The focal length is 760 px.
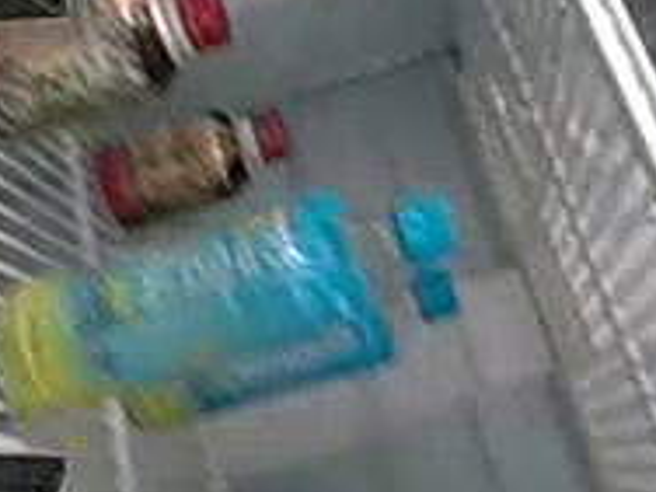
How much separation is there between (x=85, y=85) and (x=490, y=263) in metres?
0.35

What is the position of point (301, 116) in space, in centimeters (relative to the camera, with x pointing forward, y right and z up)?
(65.1, -2.2, 11.1)

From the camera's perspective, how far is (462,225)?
2.030ft

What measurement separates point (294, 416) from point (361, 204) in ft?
0.59

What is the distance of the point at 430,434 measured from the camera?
572mm

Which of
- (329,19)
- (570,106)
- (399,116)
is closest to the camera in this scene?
(570,106)

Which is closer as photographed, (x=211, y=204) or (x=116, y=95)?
(x=116, y=95)

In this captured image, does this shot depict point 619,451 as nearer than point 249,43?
Yes

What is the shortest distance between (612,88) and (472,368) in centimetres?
34.4

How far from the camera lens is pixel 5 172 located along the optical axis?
1.293 feet

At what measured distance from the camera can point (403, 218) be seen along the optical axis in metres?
0.33

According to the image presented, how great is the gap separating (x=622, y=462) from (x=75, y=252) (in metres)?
0.38

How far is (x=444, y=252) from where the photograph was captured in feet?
1.09

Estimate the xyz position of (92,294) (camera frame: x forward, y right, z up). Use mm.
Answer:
(326, -101, -21)

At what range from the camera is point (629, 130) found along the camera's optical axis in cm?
26.3

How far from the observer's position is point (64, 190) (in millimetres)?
464

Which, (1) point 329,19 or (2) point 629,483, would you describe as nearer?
(2) point 629,483

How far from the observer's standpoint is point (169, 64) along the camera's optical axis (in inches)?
14.72

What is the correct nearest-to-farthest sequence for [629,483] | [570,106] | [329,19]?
[570,106] → [629,483] → [329,19]

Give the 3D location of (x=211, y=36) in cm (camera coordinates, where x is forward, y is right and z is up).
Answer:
(37.4, -5.7, 10.4)

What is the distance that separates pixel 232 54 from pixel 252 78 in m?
0.04

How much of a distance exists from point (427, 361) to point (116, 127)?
0.936ft

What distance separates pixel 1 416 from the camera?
324 millimetres
